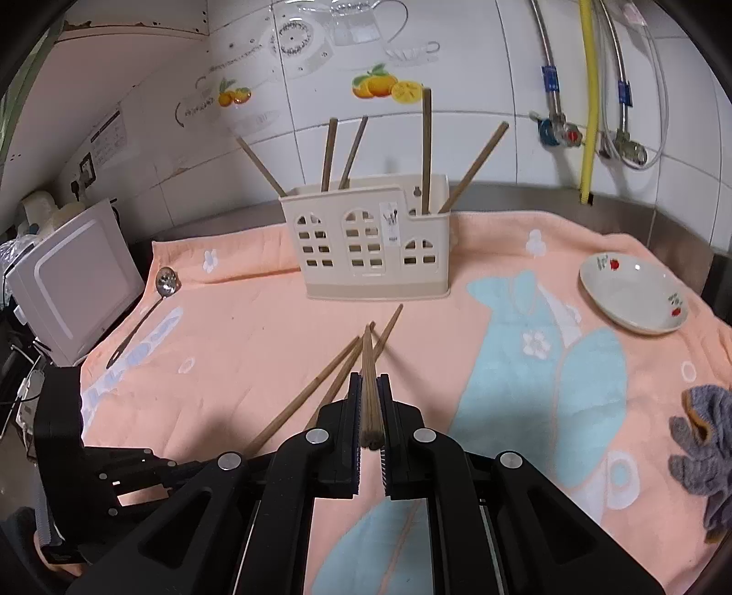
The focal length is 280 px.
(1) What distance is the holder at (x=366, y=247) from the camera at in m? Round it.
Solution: 0.31 m
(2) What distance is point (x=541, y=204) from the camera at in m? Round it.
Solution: 0.34 m
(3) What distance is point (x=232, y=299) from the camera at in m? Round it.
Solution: 0.42 m
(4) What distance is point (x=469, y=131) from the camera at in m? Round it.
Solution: 0.32 m
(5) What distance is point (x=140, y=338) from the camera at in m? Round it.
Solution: 0.37 m
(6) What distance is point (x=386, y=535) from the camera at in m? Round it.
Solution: 0.14 m
